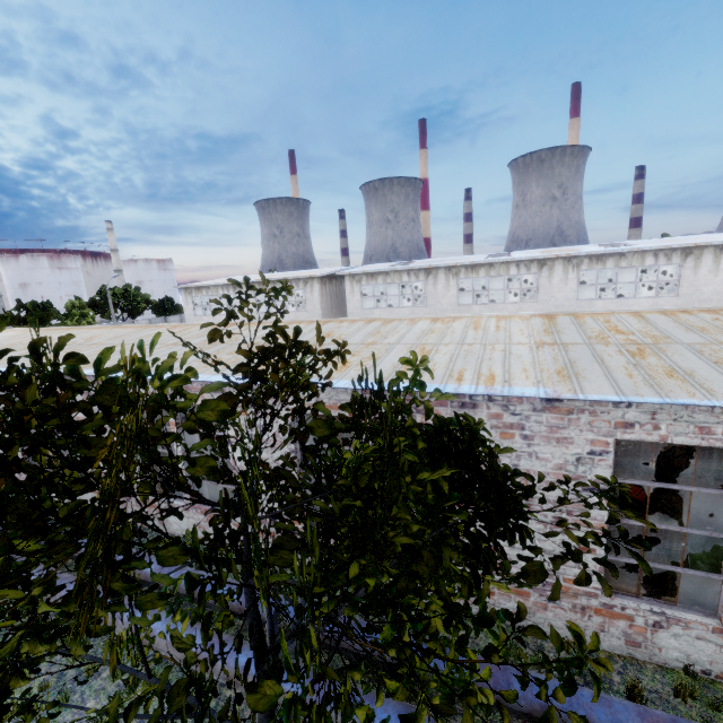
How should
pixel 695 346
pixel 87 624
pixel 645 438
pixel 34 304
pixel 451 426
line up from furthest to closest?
pixel 34 304, pixel 695 346, pixel 645 438, pixel 451 426, pixel 87 624

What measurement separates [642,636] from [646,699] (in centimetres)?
95

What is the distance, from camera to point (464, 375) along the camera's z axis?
23.9ft

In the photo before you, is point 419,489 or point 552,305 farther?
point 552,305

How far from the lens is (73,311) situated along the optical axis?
55469 millimetres

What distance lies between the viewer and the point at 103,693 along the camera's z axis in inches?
263

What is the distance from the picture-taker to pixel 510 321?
35.7ft

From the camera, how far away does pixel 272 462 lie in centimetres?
889

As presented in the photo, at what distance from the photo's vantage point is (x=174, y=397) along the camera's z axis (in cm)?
304

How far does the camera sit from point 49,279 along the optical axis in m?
73.6

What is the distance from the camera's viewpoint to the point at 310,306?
32.8 m

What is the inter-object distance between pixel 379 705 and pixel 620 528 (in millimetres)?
1781

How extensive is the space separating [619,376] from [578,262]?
21.8 metres

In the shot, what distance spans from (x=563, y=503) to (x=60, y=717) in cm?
933

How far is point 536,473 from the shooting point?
6.59m

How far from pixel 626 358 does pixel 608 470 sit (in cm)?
242

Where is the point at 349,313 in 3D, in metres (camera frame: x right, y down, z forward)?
(-1.03, -4.18, 31.50)

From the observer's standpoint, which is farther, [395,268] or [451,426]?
[395,268]

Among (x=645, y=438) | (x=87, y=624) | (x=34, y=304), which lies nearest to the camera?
(x=87, y=624)

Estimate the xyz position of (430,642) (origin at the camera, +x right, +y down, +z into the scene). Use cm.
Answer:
(44, 177, 228)

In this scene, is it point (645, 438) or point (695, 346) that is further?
point (695, 346)

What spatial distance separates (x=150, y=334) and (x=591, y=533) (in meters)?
16.9

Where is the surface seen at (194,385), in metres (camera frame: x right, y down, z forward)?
(-4.29, 0.63, 9.30)
